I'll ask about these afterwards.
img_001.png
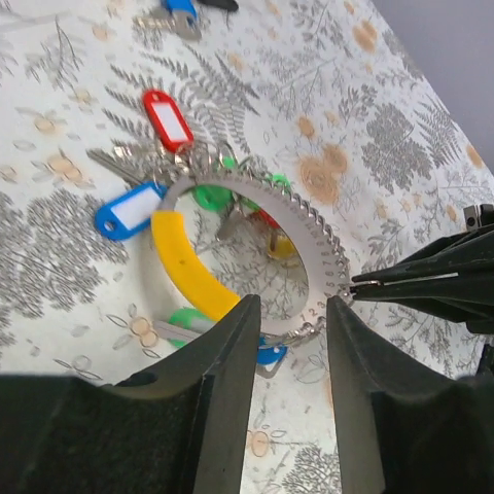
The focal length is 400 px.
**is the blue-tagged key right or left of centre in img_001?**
left

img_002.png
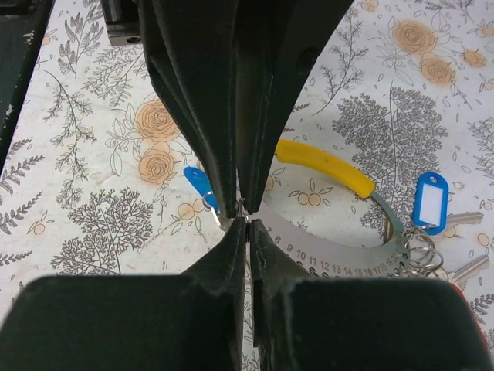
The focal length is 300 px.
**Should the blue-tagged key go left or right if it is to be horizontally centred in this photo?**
left

